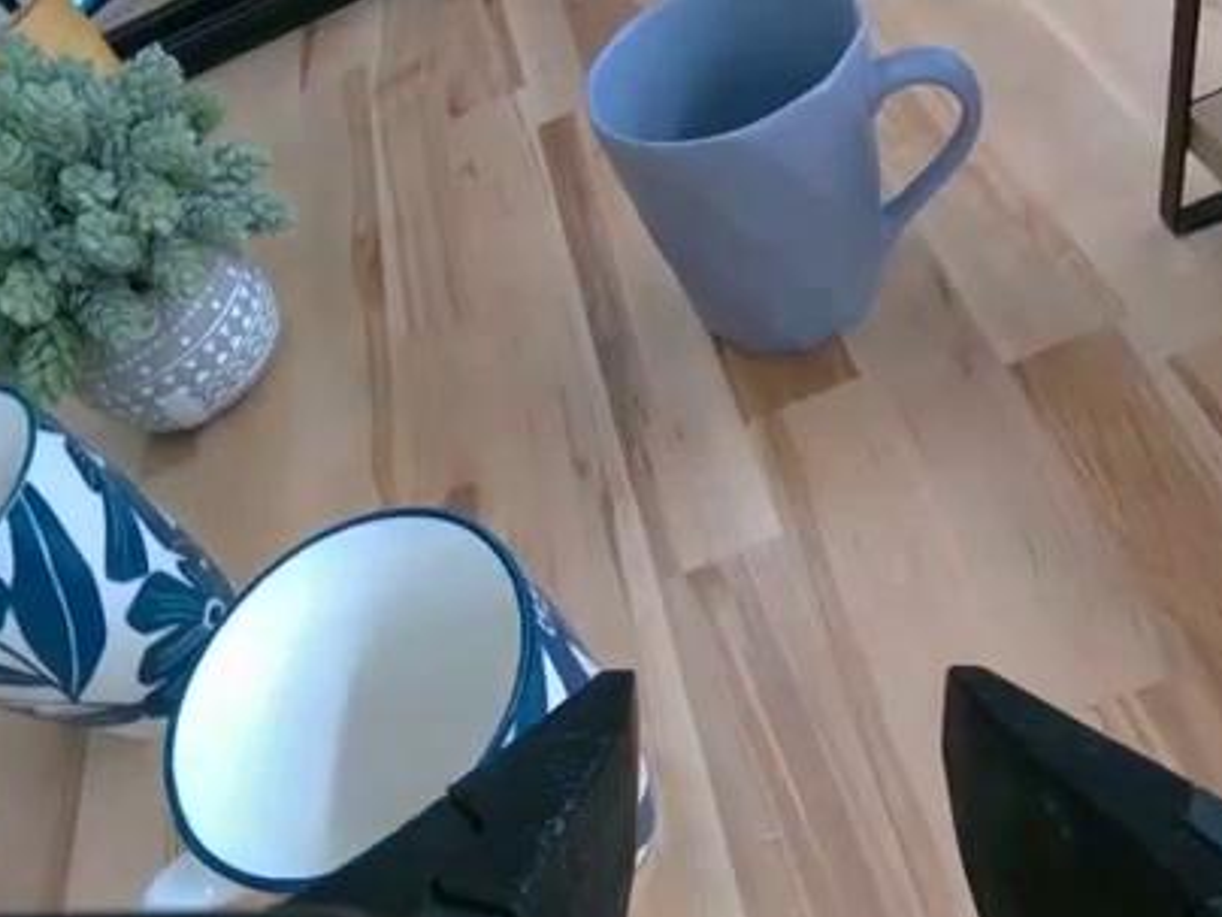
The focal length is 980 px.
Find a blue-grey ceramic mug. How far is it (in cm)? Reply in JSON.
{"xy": [736, 86], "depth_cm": 34.0}
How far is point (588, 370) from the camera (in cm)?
38.2
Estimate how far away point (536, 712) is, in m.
0.191
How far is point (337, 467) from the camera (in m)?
0.394
